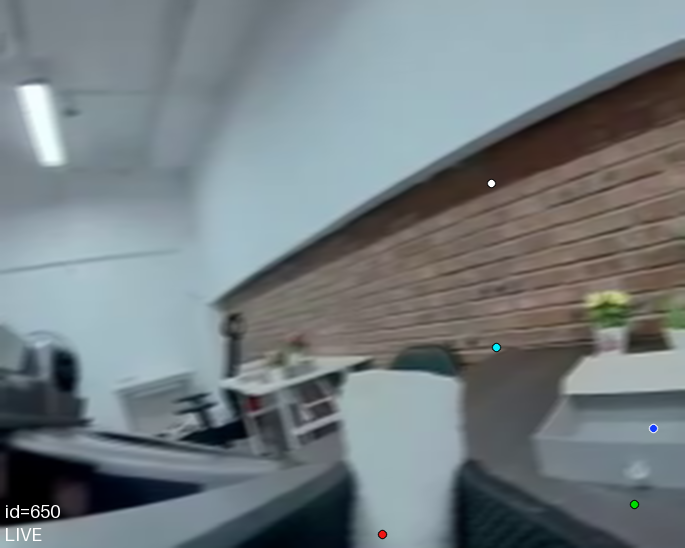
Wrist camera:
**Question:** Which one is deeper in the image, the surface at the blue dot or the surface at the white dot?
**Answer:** The surface at the white dot

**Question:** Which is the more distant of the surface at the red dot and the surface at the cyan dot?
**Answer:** The surface at the cyan dot

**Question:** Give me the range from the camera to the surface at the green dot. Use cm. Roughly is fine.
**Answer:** About 24 centimetres

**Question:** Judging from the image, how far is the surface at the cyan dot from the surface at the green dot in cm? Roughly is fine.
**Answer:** About 91 centimetres

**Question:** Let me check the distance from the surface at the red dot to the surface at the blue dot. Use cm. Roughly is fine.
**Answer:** About 47 centimetres

